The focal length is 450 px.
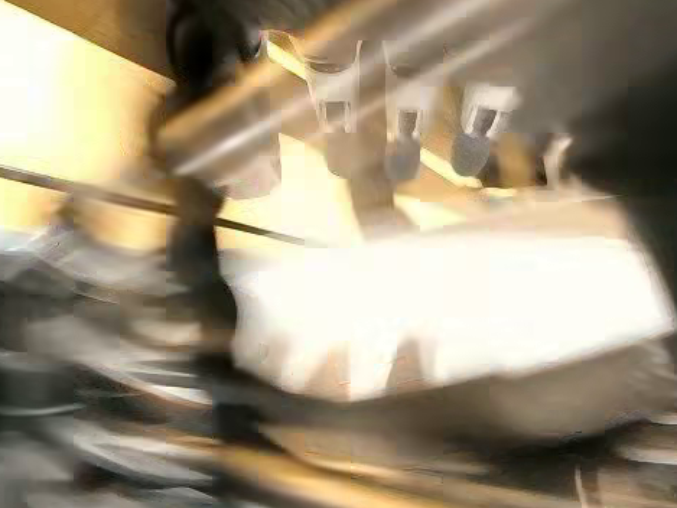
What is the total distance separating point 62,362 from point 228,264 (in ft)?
0.209

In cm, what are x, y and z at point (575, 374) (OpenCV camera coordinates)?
(4.4, 2.2, 8.1)

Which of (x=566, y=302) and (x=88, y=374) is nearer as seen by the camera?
(x=566, y=302)

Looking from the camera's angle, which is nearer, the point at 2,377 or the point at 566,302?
the point at 566,302

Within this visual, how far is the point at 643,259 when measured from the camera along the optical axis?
0.254 ft

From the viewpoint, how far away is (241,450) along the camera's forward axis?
0.103 meters

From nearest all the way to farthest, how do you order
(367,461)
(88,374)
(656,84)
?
(656,84) < (367,461) < (88,374)

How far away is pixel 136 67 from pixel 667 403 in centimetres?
13.1

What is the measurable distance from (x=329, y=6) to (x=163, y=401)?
102 millimetres

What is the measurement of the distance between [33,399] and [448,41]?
0.156m

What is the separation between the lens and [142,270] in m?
0.116

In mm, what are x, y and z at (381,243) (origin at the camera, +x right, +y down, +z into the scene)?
(10, -2, 102)

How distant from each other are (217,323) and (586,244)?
89 millimetres

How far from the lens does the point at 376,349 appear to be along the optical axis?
0.334 ft

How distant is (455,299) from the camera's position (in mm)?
95

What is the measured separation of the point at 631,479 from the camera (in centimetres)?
7.0

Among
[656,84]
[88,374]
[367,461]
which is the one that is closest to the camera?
[656,84]

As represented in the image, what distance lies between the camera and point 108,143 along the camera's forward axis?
96 millimetres

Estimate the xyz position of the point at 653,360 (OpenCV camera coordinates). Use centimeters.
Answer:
(5.6, 1.9, 7.7)

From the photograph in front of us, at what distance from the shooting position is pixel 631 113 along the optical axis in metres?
0.069

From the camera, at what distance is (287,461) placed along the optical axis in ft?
0.320

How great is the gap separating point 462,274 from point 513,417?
1.18 inches

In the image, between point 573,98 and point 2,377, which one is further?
point 2,377
